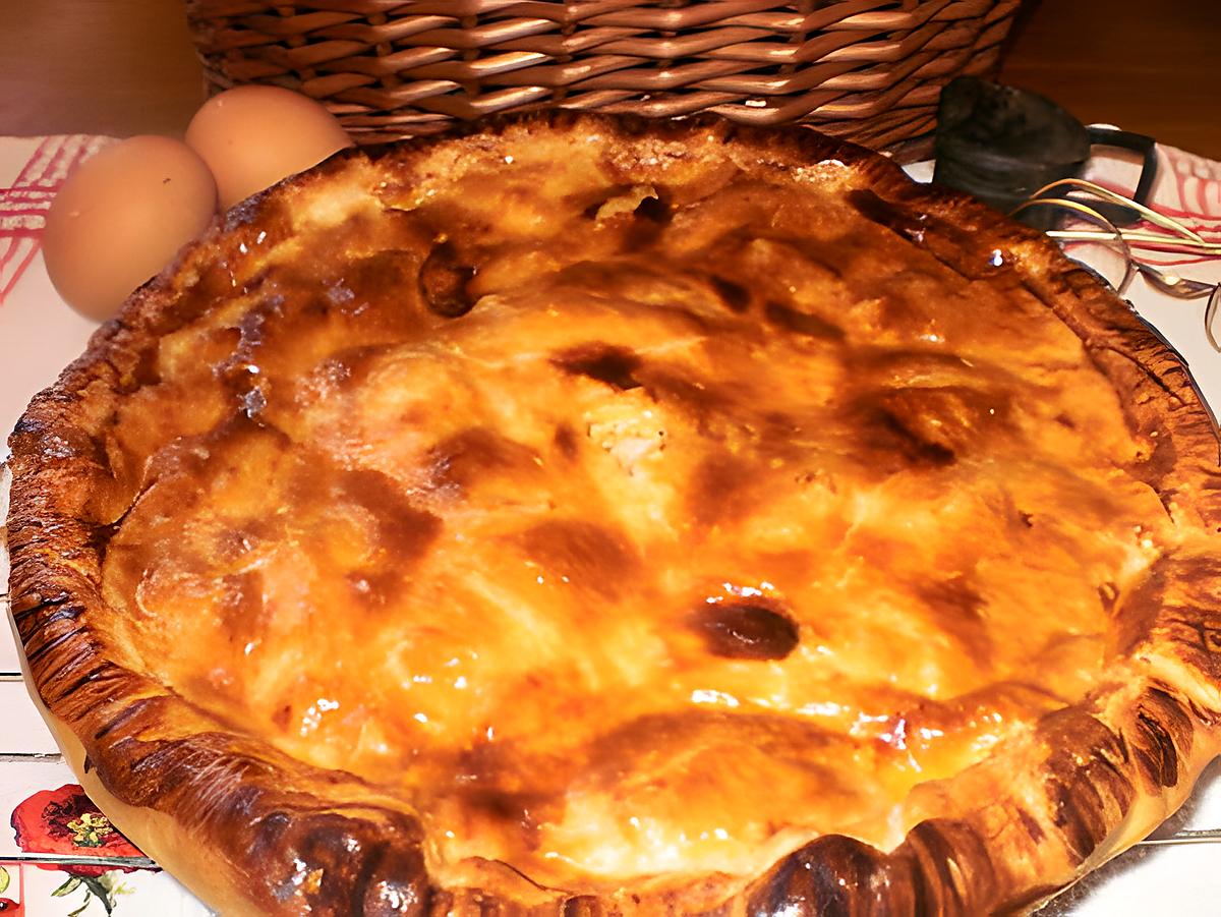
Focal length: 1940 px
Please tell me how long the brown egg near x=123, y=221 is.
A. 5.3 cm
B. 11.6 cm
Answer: A. 5.3 cm
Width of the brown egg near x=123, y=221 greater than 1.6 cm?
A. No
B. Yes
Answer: B. Yes
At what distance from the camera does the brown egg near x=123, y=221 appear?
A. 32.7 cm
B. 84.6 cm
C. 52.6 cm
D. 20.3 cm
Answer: C. 52.6 cm
